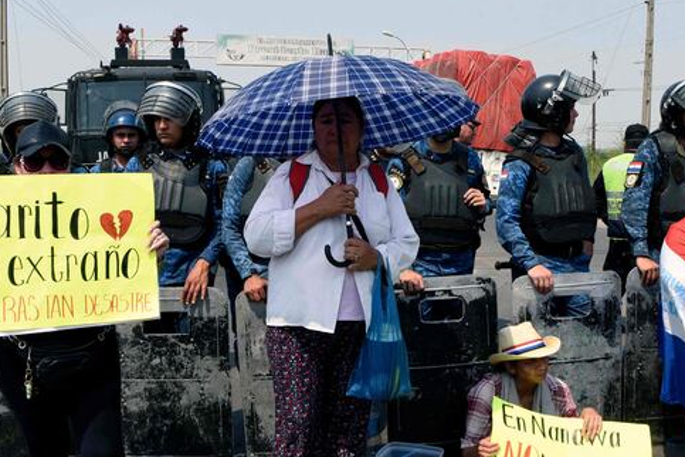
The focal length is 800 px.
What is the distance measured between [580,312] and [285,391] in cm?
192

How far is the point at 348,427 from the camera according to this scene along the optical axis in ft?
11.2

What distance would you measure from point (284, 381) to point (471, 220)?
203cm

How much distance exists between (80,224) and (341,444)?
1426 mm

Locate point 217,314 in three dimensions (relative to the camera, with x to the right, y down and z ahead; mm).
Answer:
(-641, 442, 4148)

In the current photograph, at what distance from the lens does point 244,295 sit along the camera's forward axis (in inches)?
164

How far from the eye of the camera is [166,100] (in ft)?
14.7

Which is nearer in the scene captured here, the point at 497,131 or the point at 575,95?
the point at 575,95

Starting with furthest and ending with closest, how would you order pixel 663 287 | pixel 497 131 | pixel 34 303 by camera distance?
pixel 497 131 → pixel 663 287 → pixel 34 303

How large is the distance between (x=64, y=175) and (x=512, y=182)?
2.45m

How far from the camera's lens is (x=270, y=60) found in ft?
118

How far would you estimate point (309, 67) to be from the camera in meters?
3.10

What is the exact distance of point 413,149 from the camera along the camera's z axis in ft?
16.6

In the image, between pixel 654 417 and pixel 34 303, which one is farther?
pixel 654 417

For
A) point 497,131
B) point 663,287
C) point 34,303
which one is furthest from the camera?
point 497,131

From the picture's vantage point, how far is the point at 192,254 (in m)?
4.51

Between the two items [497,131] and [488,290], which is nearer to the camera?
[488,290]

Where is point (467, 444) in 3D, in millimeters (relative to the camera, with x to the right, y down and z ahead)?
(576, 996, 3650)

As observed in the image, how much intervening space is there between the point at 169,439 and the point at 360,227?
1.77 meters

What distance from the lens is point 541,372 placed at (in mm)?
3660

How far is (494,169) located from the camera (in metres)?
19.1

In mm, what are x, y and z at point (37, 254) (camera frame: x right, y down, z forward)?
(-1219, 105, 3258)

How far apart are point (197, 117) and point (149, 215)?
1.38 meters
